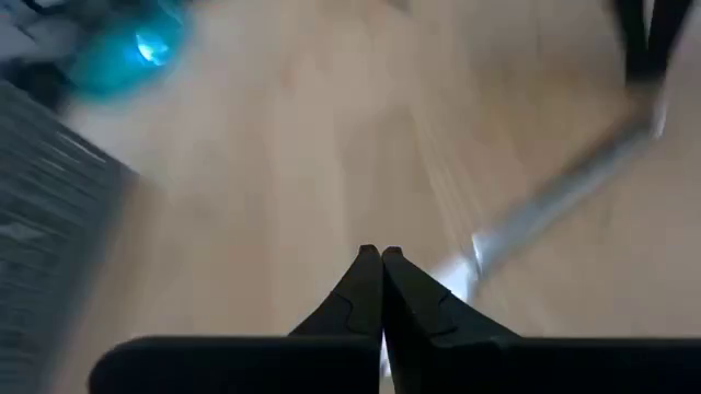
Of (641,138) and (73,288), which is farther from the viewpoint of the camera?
(73,288)

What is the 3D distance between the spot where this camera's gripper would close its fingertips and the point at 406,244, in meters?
0.06

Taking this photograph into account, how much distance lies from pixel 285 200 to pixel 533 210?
12.5cm

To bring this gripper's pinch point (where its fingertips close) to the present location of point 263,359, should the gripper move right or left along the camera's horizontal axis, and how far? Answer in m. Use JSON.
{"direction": "left", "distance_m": 0.019}

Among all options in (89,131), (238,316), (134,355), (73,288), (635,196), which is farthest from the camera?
(89,131)

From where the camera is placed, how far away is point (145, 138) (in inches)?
10.93

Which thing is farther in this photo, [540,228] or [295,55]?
[295,55]

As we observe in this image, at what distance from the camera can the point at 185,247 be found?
0.21 metres

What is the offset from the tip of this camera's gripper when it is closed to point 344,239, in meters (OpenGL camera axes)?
(-0.014, 0.000, -0.066)

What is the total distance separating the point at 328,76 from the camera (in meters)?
0.24

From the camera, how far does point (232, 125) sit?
0.812ft

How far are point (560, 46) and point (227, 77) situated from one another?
22.9 centimetres

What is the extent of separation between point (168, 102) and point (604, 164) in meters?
0.30

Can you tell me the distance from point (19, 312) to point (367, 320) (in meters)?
0.23

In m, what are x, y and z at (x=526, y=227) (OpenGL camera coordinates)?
(0.073, -0.011, -0.149)

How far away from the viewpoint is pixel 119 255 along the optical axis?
0.22m

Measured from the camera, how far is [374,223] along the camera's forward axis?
0.570 ft

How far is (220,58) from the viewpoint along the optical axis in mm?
295

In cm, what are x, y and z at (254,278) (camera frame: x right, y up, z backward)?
(-5.1, -4.0, -18.2)

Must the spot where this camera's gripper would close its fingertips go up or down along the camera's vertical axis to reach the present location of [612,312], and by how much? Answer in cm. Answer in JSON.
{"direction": "down", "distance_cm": 2.1}

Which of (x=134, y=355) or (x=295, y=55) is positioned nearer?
(x=134, y=355)

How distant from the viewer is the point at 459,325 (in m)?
0.06

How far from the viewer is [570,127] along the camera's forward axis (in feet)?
0.54

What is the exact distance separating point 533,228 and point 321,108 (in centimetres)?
14.2

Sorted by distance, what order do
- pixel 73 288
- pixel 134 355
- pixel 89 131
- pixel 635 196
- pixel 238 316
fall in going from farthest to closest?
pixel 89 131 → pixel 73 288 → pixel 238 316 → pixel 635 196 → pixel 134 355

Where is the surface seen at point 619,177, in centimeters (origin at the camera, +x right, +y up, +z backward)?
(11.0, 0.9, -14.6)

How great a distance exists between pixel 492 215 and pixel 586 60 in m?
0.10
